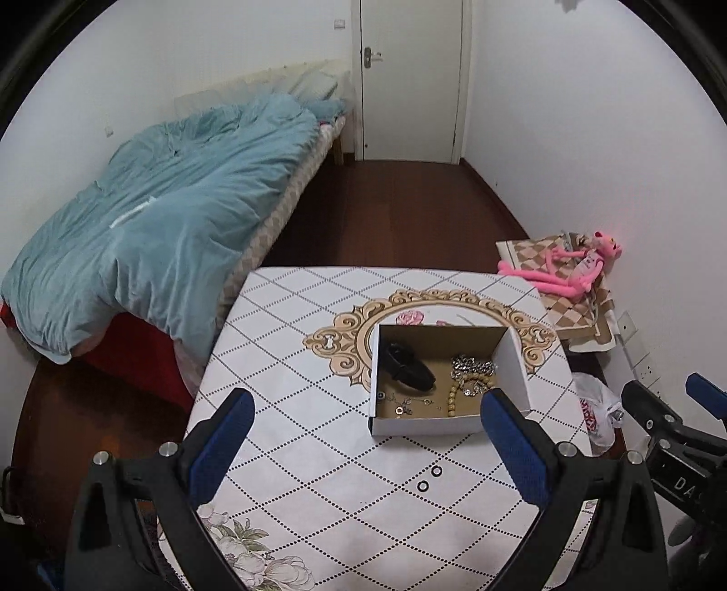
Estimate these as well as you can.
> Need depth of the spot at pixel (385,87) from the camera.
approximately 66 inches
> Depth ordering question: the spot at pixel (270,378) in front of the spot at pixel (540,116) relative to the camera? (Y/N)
Y
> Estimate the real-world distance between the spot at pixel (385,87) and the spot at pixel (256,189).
approximately 74 inches
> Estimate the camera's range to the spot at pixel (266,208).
approximately 24 inches
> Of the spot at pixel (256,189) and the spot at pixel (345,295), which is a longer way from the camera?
the spot at pixel (256,189)
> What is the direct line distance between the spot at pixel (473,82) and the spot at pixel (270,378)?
approximately 96 inches
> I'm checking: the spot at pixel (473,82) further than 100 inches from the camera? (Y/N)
N
